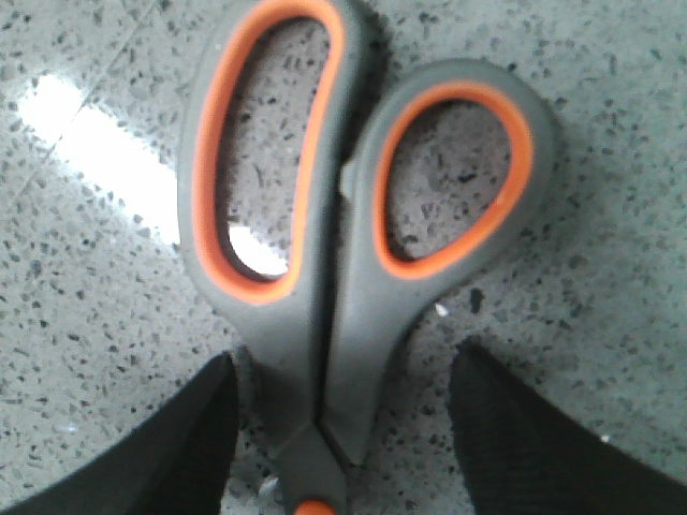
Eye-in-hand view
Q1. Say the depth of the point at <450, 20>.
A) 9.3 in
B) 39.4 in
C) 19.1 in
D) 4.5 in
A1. D) 4.5 in

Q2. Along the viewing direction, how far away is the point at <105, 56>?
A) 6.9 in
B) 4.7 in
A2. B) 4.7 in

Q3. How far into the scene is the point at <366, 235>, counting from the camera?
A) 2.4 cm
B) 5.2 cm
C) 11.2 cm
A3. C) 11.2 cm

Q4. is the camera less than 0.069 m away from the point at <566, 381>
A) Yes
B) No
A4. B) No

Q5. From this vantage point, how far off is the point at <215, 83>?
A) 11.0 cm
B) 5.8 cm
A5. A) 11.0 cm

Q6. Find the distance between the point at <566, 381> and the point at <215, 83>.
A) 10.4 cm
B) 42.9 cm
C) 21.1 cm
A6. A) 10.4 cm

